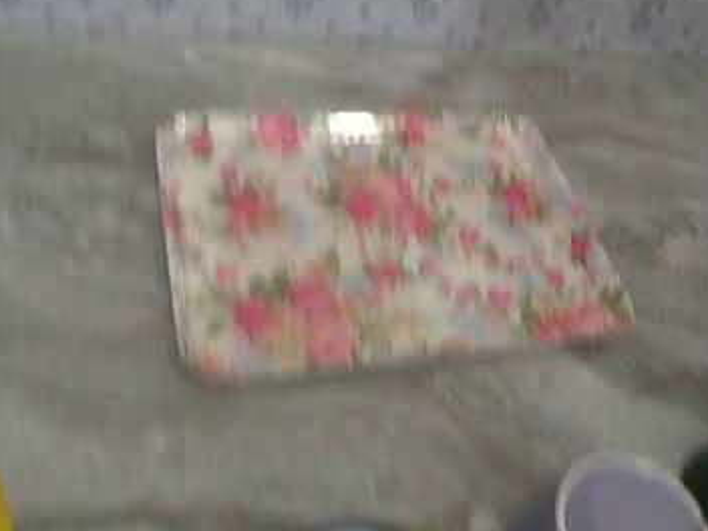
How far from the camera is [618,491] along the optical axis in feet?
1.166

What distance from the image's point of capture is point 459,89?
2.193ft

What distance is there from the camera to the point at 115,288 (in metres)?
0.474

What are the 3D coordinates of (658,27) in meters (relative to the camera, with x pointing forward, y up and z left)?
(0.772, 0.241, -0.309)

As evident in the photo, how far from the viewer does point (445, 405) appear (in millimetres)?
467

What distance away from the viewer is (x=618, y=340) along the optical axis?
52.2 centimetres

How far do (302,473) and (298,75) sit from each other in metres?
0.340

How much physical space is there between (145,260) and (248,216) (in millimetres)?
73

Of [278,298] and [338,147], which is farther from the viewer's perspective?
[338,147]

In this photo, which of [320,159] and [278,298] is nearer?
[278,298]

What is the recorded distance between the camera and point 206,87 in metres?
0.604

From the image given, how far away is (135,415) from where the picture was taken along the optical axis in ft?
1.401

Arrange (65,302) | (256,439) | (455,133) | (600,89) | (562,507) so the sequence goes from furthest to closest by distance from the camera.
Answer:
(600,89), (455,133), (65,302), (256,439), (562,507)

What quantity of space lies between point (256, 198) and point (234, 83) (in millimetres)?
126

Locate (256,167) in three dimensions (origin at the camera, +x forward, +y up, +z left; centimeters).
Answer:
(55.4, 6.9, 6.8)

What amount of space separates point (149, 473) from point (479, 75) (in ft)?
1.460

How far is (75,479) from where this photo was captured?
401mm

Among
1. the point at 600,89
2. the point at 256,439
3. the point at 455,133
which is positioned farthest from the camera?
the point at 600,89

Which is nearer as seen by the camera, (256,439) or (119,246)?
(256,439)

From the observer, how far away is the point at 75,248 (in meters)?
0.487

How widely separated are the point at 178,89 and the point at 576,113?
337 millimetres

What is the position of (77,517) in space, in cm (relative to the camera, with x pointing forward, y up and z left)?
(38.9, -12.0, 13.2)

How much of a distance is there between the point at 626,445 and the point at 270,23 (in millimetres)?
444
